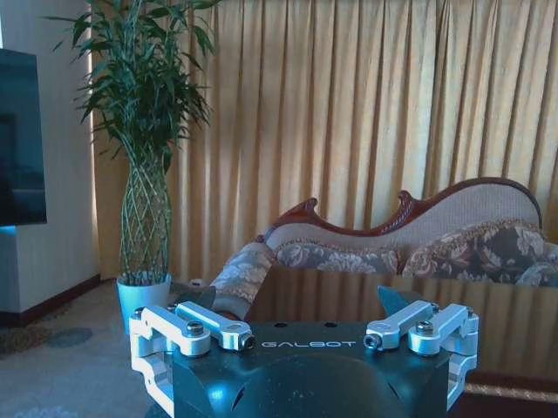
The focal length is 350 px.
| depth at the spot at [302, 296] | 0.803 meters |
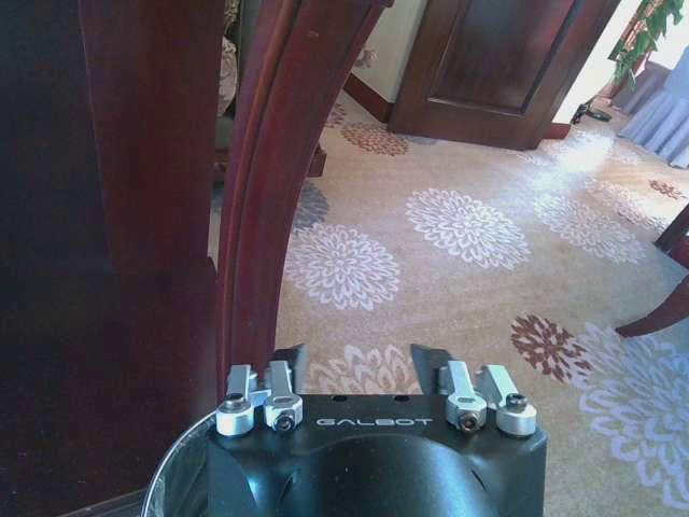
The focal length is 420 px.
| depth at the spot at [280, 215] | 0.413 meters |
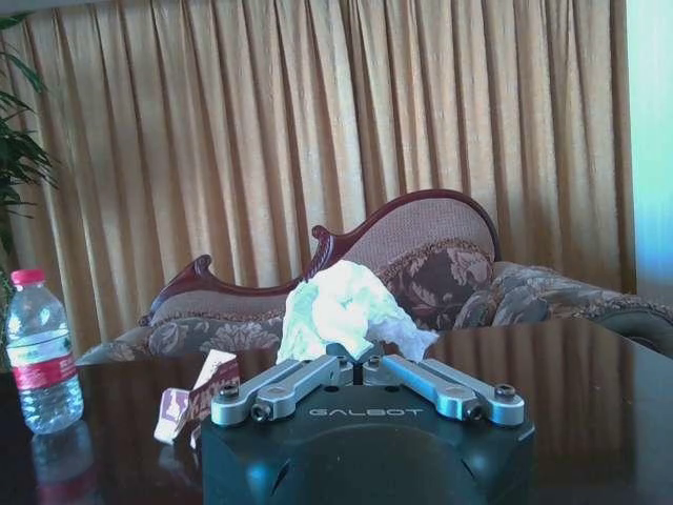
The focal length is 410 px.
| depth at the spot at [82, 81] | 2.351 meters |
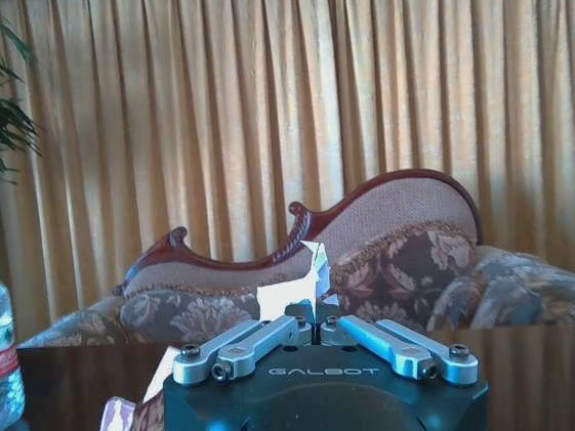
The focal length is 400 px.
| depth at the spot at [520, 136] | 2.247 meters |
